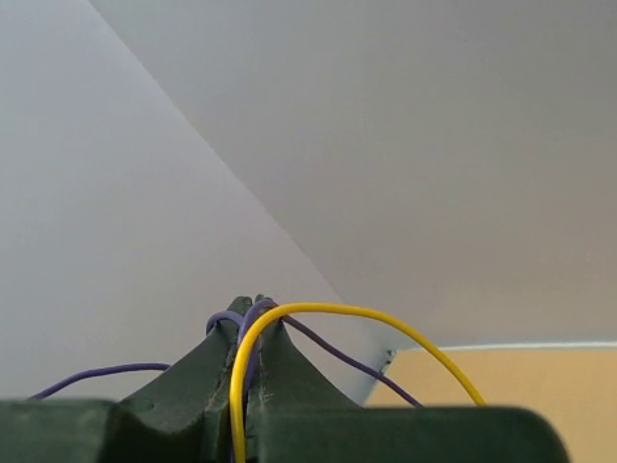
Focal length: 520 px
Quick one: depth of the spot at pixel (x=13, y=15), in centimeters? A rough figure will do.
70 cm
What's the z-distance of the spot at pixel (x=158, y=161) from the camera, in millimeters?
783 mm
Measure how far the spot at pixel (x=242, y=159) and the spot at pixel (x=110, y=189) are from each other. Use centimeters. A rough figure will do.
21 cm
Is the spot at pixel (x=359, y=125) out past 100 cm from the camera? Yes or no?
no
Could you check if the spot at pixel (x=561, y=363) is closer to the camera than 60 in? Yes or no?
yes
